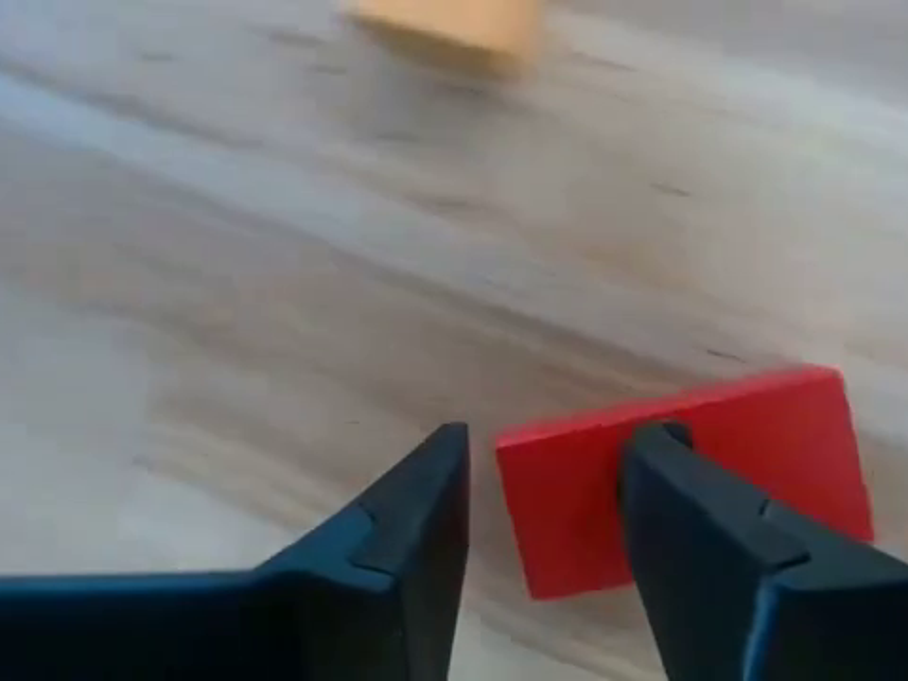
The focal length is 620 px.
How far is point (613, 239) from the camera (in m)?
0.114
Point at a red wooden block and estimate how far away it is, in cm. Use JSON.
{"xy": [768, 422], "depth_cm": 10.1}
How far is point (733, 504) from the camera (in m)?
0.073
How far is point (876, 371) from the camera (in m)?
0.110
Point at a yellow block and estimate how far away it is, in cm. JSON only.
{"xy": [470, 36], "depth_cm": 10.3}
